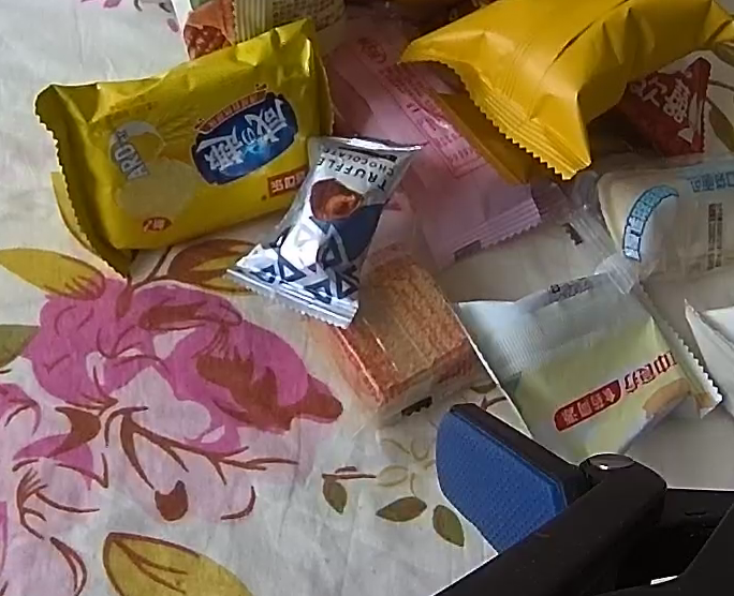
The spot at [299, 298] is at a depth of 222 mm.
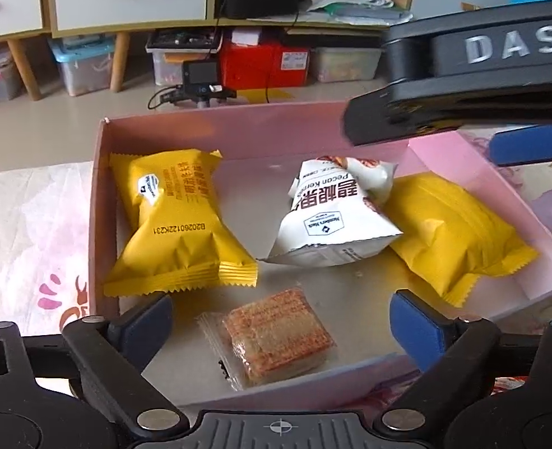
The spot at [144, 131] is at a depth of 264 mm.
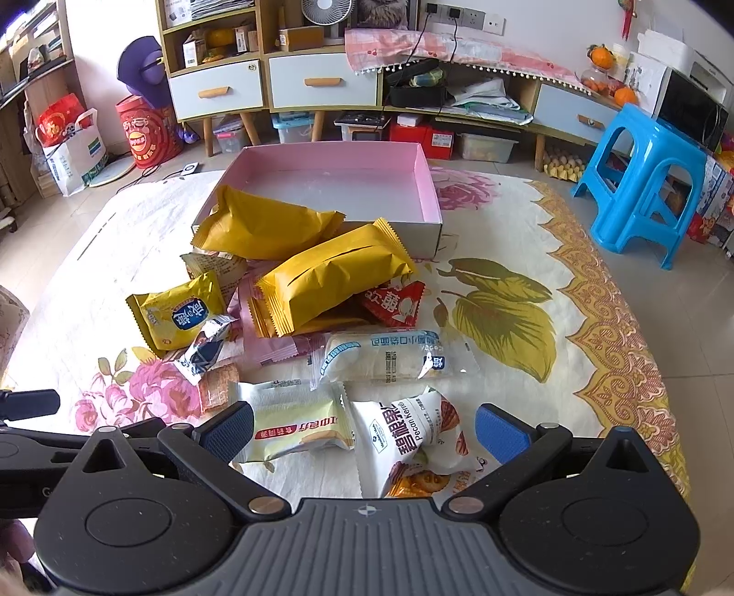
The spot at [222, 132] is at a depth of 1095 mm.
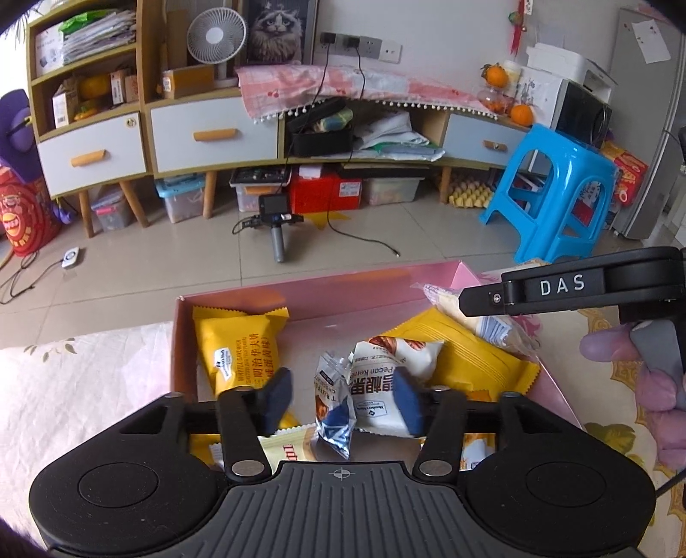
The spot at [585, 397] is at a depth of 235 mm.
